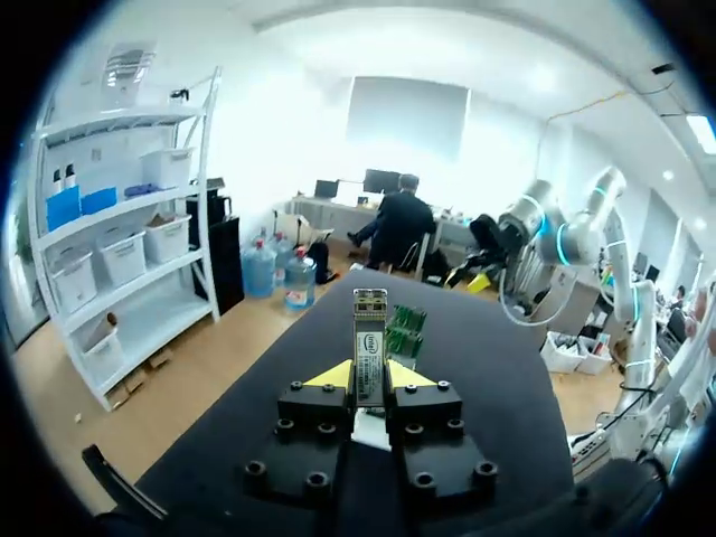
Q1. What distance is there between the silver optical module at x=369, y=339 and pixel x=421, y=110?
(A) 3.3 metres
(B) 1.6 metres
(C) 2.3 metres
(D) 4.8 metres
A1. (A)

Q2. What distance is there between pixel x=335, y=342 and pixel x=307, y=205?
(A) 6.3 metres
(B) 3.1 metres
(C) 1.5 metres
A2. (B)

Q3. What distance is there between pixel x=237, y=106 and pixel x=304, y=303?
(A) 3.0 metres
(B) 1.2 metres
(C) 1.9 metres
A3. (C)

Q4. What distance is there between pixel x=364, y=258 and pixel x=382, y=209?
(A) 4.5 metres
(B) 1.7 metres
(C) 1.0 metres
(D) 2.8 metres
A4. (C)

